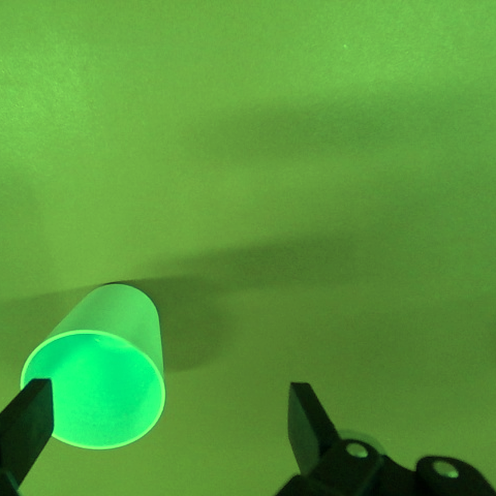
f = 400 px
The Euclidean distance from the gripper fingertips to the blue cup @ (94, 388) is 0.118 metres.
